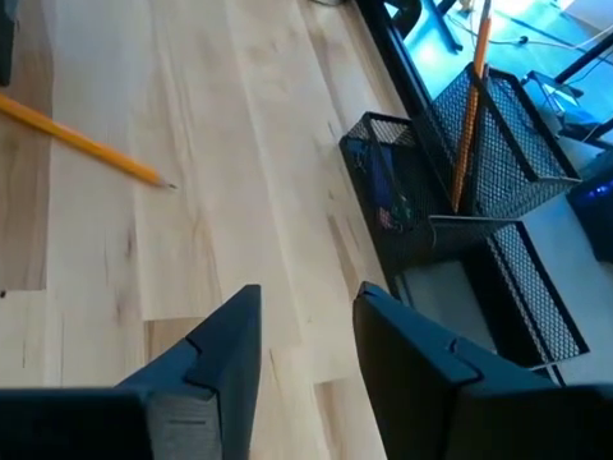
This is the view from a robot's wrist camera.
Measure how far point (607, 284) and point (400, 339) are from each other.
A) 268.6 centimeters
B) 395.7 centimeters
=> A
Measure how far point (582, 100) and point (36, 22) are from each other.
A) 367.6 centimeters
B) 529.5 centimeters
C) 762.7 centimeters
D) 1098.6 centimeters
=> A
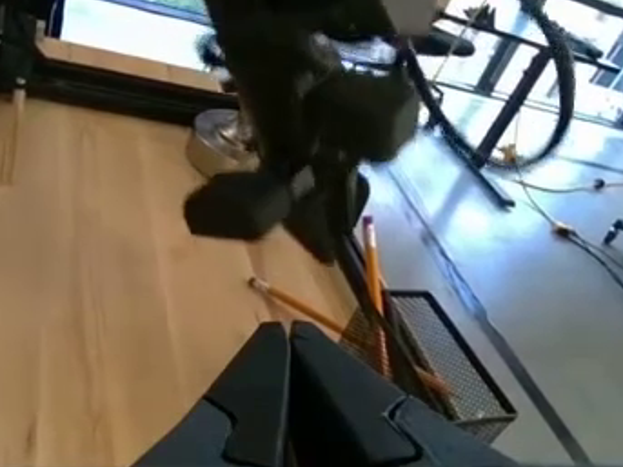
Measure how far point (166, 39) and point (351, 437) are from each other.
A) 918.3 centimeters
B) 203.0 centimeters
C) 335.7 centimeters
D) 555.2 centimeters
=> C
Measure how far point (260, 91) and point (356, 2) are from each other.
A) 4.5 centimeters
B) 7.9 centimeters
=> B
